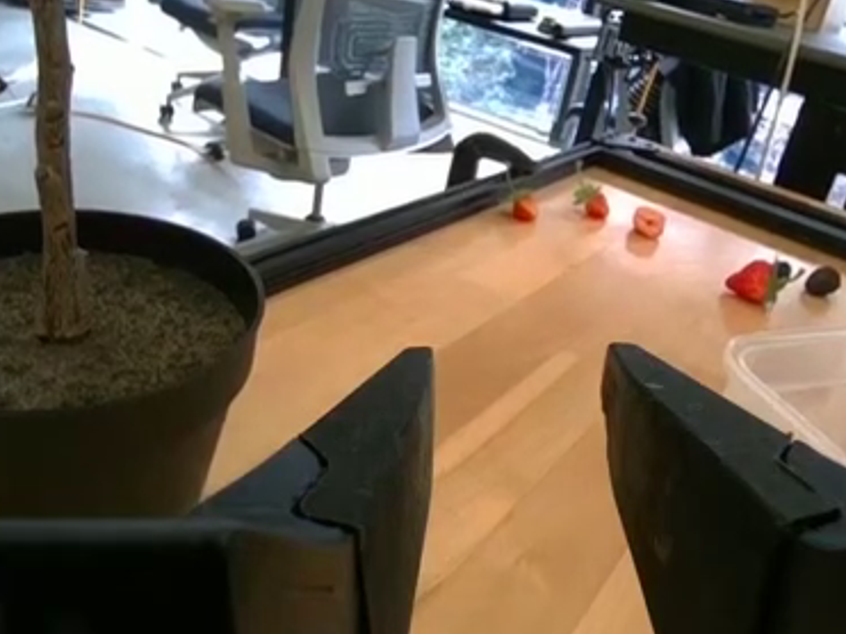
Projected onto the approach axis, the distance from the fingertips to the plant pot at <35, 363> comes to 10 cm.
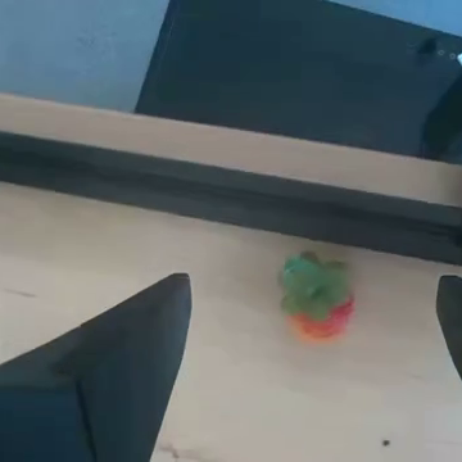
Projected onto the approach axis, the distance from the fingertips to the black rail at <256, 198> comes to 5 cm.
